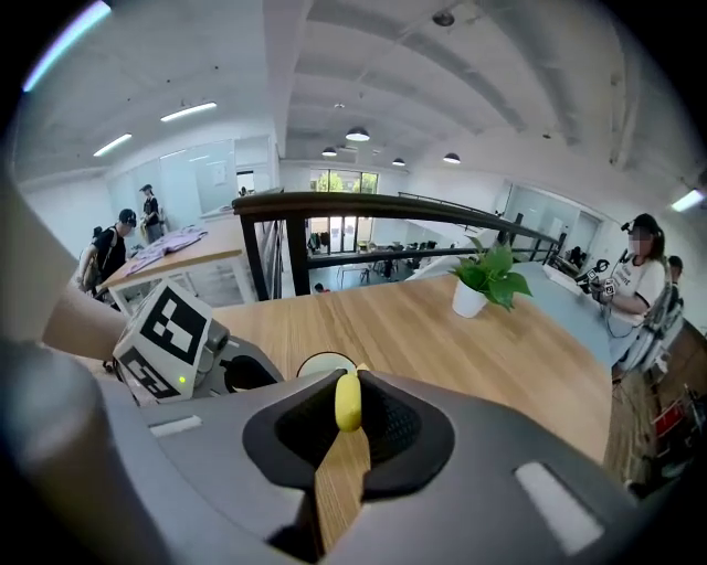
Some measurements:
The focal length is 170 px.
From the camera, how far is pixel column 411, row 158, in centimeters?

602.6cm.

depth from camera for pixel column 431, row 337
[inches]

14.8in.

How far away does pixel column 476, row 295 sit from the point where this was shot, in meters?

0.375m.

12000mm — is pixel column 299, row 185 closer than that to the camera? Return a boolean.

True

